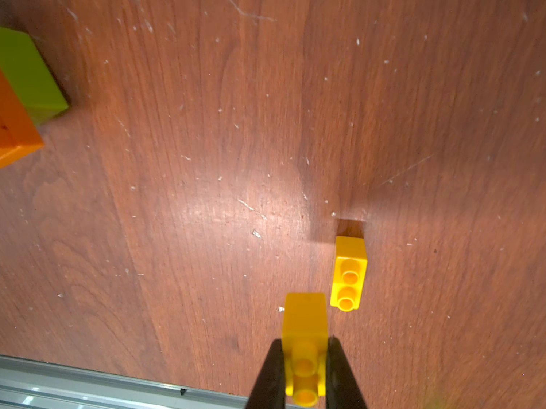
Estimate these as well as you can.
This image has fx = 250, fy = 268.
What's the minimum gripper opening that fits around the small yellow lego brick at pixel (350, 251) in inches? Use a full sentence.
The real-world width of the small yellow lego brick at pixel (350, 251) is close to 0.6 inches.
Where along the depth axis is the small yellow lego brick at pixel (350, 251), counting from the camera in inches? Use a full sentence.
The small yellow lego brick at pixel (350, 251) has a depth from the camera of 4.8 inches.
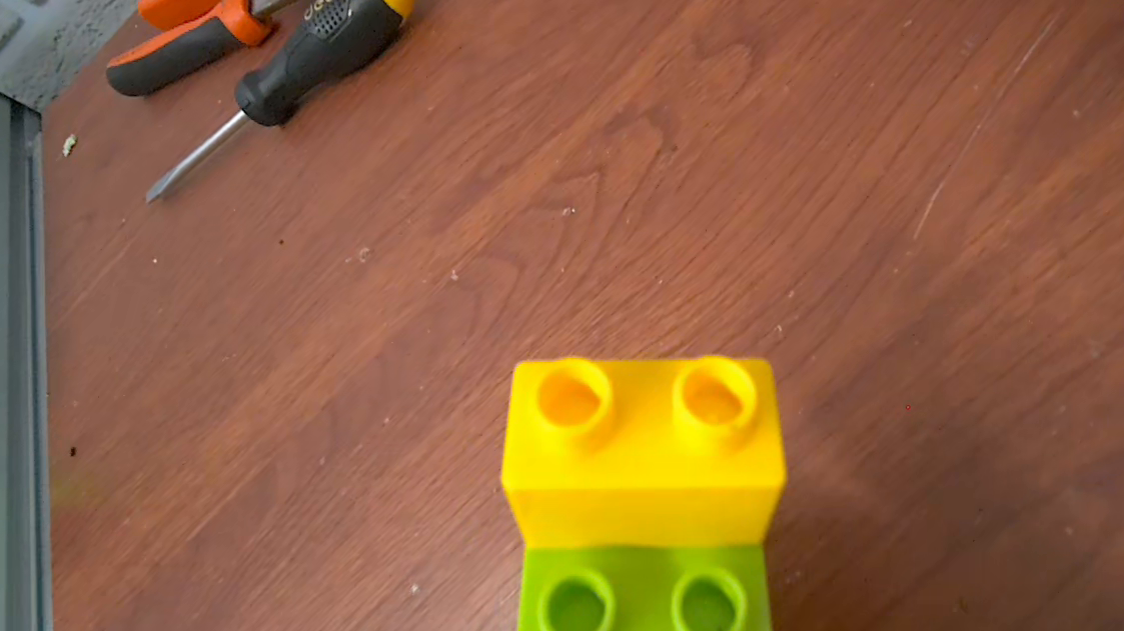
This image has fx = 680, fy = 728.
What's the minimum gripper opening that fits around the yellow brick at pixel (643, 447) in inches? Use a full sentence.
The real-world width of the yellow brick at pixel (643, 447) is close to 0.9 inches.
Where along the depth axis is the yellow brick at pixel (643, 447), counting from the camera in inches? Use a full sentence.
The yellow brick at pixel (643, 447) has a depth from the camera of 3.2 inches.
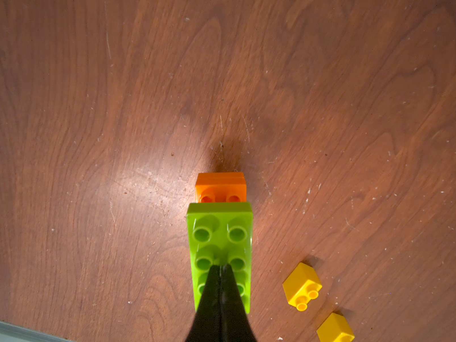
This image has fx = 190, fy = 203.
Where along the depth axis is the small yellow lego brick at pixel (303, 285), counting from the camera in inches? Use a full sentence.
The small yellow lego brick at pixel (303, 285) has a depth from the camera of 6.7 inches.
